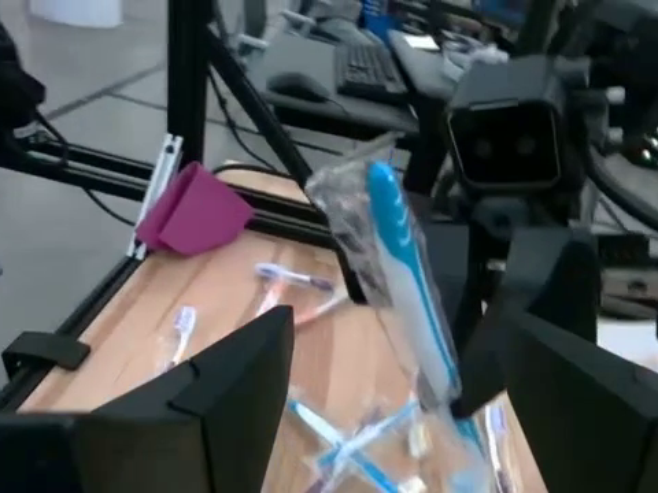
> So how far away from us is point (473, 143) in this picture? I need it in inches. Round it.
8
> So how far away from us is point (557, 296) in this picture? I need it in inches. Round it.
6
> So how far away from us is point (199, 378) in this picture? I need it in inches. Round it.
3
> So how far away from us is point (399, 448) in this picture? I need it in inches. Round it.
15
